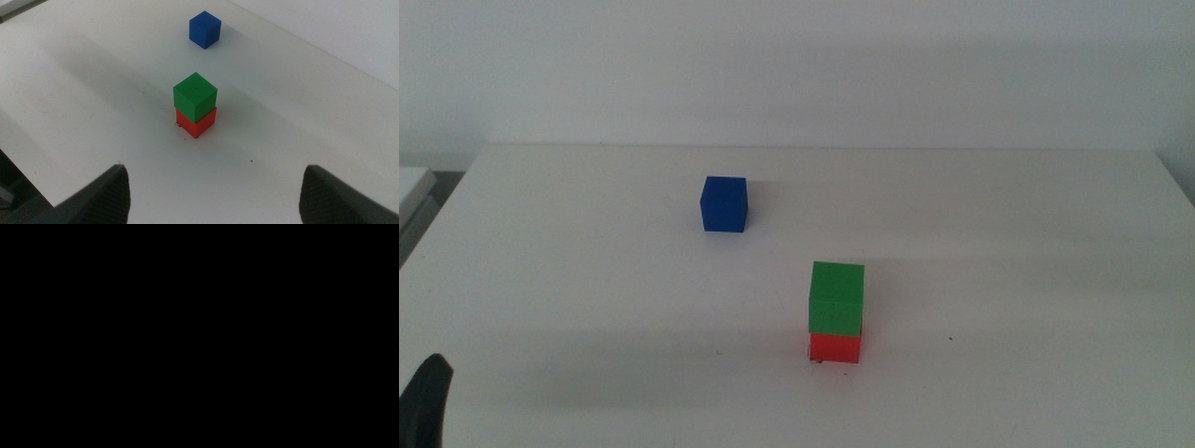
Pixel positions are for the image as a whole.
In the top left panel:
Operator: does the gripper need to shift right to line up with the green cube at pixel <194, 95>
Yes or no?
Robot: no
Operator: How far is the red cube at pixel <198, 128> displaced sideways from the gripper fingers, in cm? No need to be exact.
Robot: 1 centimeter to the left
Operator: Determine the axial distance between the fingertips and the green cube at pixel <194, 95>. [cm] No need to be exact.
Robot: 31 centimeters
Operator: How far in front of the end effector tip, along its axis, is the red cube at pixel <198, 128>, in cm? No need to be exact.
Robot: 34 centimeters
